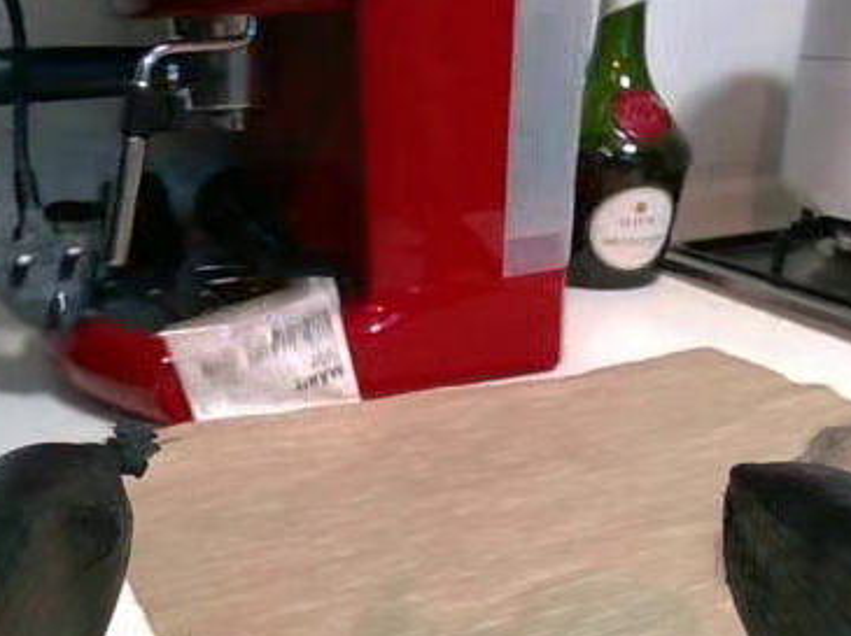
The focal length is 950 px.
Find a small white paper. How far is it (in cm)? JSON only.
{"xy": [259, 355], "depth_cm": 39.8}
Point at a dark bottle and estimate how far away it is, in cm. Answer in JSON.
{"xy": [633, 145], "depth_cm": 57.2}
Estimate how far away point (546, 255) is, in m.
0.448
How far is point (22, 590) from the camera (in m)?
0.072
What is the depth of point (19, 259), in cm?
40.2
